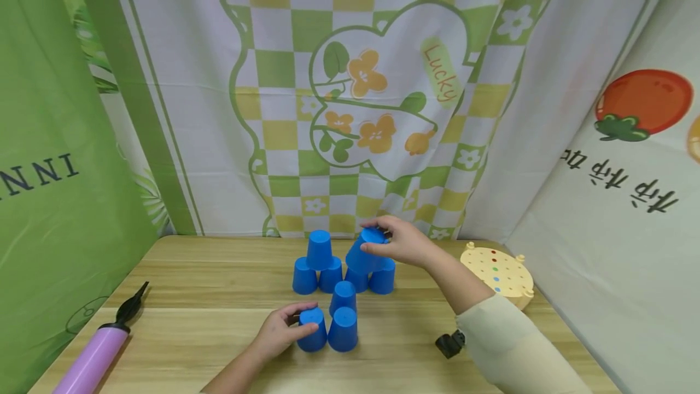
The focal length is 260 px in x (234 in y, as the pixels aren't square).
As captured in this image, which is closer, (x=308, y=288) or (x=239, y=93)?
(x=239, y=93)

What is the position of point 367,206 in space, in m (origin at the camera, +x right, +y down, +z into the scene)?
(0.056, 0.029, 0.694)

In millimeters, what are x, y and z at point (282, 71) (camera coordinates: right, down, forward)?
(-126, -275, 522)

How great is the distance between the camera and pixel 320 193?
67.6cm

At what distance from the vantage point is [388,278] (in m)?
0.613

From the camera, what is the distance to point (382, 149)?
61.0 cm

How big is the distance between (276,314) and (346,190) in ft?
1.145

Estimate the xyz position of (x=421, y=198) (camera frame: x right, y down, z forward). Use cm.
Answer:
(20.5, 0.6, 71.5)

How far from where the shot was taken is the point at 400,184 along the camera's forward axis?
2.199 ft

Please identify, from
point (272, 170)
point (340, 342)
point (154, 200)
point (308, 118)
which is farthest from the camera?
point (154, 200)

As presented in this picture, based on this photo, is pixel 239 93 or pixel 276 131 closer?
pixel 239 93

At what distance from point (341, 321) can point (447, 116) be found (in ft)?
1.577

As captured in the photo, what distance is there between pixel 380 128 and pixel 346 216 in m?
0.277

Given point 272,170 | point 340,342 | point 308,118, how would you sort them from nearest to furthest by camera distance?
point 340,342 → point 308,118 → point 272,170

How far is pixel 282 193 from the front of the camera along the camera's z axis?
0.668 meters

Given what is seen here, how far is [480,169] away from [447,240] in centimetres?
26.4

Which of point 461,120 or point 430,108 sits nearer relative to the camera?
point 430,108

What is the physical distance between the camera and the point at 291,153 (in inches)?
23.89

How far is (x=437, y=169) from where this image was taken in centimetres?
65.3

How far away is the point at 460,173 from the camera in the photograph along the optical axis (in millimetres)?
649

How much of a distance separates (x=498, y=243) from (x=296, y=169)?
0.658 m

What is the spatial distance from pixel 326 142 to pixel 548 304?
2.208ft

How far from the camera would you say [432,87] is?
509 mm
